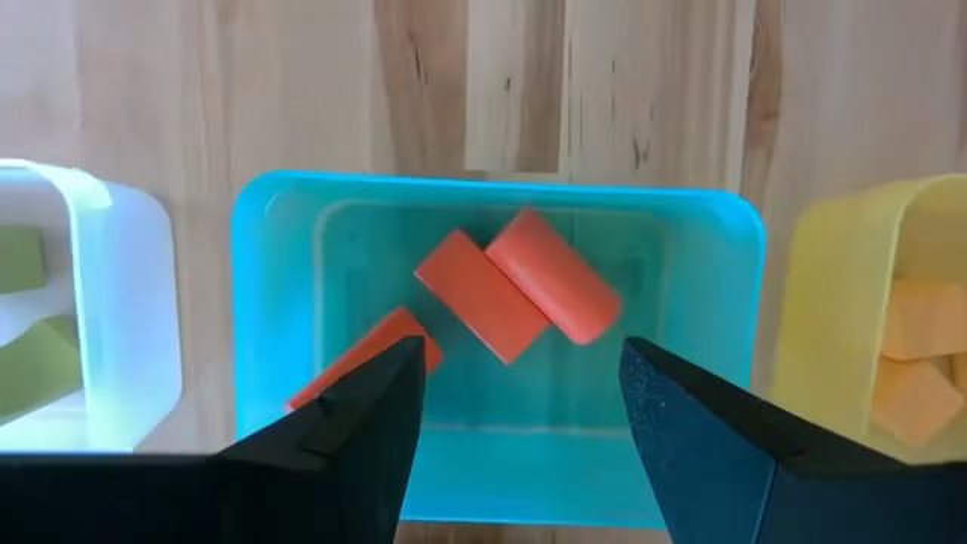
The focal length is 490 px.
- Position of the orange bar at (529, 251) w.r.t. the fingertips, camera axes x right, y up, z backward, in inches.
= (0.3, 1.2, -3.9)
